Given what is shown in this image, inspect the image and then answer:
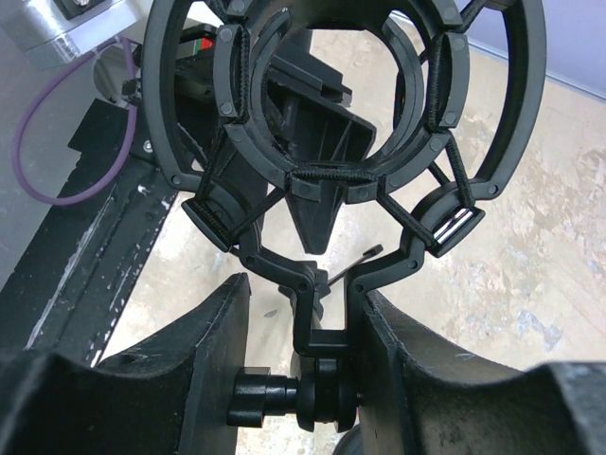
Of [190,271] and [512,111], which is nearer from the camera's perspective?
[512,111]

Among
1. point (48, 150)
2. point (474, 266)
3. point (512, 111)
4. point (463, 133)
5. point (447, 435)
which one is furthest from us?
point (463, 133)

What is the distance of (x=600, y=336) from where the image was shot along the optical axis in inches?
18.84

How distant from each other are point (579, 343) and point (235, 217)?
513 millimetres

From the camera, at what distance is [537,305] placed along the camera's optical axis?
479 mm

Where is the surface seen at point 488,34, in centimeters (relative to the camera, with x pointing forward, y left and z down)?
(59.7, -26.9, -28.0)

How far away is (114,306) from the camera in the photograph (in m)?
0.408

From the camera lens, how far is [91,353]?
39.2 cm

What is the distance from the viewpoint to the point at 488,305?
469mm

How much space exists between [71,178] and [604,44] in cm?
70.6

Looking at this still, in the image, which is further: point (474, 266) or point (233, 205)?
point (474, 266)

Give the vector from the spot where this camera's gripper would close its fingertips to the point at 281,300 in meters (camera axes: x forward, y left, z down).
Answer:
(0.289, 0.021, 0.049)

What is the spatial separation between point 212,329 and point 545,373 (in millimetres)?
70

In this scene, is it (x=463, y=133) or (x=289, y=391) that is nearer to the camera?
(x=289, y=391)

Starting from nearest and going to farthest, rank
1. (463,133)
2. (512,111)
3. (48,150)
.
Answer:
(512,111), (48,150), (463,133)

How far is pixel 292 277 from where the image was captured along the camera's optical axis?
0.394 feet

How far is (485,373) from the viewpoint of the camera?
61mm

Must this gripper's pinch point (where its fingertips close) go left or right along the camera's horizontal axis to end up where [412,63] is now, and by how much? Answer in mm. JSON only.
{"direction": "right", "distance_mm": 32}

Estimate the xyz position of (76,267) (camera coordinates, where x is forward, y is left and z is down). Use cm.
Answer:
(41.1, 22.9, 4.1)

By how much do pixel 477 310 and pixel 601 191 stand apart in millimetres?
253

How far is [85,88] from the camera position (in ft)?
1.530

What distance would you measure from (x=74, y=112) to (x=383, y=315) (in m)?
0.473

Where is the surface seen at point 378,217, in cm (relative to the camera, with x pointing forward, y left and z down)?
(48.1, -8.8, -1.2)

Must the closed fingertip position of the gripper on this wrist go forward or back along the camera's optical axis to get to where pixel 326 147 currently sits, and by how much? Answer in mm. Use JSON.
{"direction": "forward", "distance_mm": 66}

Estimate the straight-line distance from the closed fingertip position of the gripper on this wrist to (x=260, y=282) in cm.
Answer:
29.6

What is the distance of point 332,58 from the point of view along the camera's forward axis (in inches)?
21.15
